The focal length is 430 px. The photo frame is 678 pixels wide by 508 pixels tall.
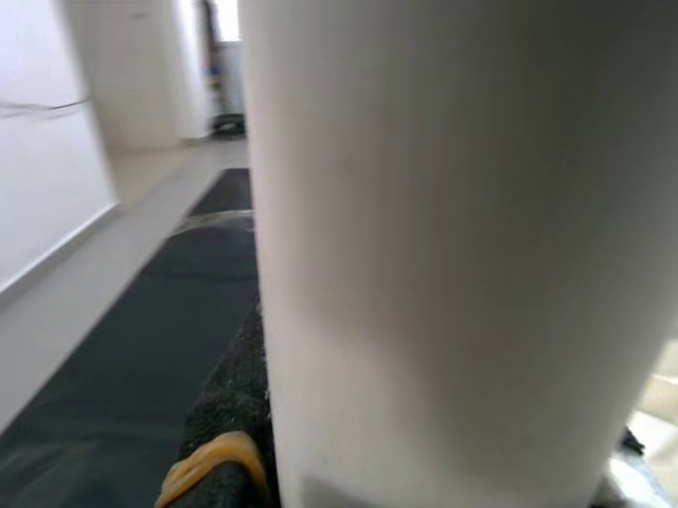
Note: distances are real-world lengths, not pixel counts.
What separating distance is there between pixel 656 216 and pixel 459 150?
2.2 centimetres

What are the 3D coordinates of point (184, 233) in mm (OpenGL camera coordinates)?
(-210, 20, -567)

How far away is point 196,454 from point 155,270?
1.558 ft

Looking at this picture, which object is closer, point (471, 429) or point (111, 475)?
point (471, 429)

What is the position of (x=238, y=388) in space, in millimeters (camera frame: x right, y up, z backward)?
(-16, -22, -67)

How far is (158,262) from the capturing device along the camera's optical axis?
0.507 metres

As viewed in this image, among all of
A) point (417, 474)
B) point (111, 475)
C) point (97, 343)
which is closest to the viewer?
point (417, 474)

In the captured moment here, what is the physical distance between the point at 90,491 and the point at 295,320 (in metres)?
0.303

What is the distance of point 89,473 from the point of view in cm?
28.2

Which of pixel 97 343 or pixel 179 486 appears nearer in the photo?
pixel 179 486

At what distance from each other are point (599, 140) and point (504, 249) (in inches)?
0.51

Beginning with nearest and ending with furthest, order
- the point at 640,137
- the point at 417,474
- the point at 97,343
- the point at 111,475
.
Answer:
the point at 640,137
the point at 417,474
the point at 111,475
the point at 97,343

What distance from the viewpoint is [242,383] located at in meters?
0.068

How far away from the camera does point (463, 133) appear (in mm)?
40

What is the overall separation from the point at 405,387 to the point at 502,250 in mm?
22

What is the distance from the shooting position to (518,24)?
3.6 cm

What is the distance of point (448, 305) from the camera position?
0.047 meters

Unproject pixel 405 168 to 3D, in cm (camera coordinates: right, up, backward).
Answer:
(0.6, 0.8, -4.3)

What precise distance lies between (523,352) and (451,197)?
0.020 meters

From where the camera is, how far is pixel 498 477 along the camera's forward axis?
0.058m

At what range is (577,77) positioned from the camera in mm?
37

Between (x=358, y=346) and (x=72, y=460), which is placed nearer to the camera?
(x=358, y=346)

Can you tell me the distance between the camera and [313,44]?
0.140ft
